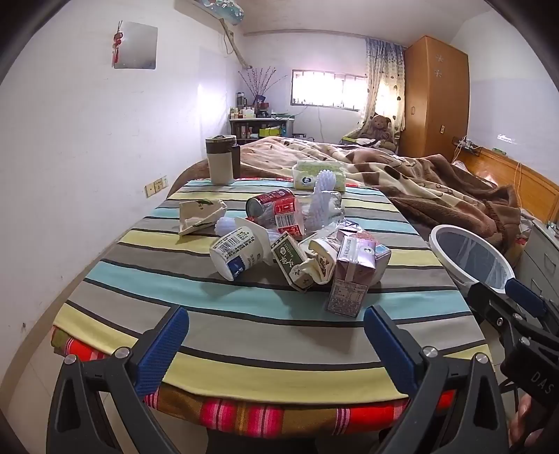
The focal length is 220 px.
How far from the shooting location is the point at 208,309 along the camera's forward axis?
8.59 inches

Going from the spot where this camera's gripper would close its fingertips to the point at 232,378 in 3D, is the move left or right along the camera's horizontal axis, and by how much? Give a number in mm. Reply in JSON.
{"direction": "left", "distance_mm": 38}

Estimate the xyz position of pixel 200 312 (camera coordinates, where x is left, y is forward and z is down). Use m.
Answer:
(0.084, 0.214, 0.073)

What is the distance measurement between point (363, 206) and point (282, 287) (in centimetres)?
31.9

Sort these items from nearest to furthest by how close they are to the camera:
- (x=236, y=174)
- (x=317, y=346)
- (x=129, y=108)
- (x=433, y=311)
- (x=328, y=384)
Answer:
(x=328, y=384)
(x=317, y=346)
(x=433, y=311)
(x=236, y=174)
(x=129, y=108)

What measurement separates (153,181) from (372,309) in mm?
1617

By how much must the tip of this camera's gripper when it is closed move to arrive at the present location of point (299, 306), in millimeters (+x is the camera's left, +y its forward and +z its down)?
(-24, 98, 32)

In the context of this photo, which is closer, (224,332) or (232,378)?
(232,378)

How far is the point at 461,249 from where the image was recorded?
394 millimetres

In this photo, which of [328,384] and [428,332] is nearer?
[328,384]

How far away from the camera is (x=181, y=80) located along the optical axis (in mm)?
1234

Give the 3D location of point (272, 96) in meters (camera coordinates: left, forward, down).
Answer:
(0.064, 2.347, -1.955)

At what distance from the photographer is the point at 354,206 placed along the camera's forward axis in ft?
1.507

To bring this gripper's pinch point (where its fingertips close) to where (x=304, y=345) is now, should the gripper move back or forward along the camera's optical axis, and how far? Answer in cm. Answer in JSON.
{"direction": "forward", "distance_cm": 5.5}

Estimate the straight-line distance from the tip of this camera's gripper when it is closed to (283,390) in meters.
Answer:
0.085

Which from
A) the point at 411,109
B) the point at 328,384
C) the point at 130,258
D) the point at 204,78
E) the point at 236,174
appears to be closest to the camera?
the point at 328,384

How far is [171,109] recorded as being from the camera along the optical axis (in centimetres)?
127.2

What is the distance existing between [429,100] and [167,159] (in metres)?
2.442

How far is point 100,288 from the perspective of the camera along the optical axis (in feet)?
0.738

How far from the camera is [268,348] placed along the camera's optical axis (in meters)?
0.182

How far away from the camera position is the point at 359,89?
6.818ft

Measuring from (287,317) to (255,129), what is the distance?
8.790 ft

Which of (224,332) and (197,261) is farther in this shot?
(197,261)

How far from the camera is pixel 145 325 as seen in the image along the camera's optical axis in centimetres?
19.0

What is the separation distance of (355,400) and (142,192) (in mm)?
1551

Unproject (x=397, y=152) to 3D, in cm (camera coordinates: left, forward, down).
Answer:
(-155.0, 228.9, -120.8)

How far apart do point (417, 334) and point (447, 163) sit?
1.231m
